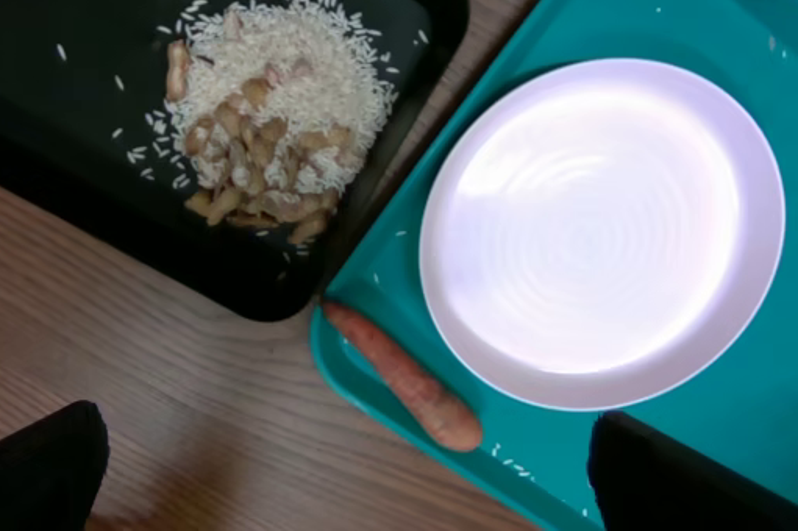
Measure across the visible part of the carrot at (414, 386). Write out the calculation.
Physical span ~ 11.8 cm
Edges: (328, 300), (475, 447)
Span in pixels = sqrt((475 - 328)**2 + (447 - 300)**2) = 208 px
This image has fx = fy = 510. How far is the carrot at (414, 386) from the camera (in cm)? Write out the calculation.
Depth = focal length * physical span / span in pixels = 510 * 11.8 / 208 = 28.9 cm
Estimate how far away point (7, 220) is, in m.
0.284
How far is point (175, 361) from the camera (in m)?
0.304
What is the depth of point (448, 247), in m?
0.272
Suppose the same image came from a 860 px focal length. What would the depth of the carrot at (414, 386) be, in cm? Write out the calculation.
Depth = focal length * physical span / span in pixels = 860 * 11.8 / 208 = 48.8 cm
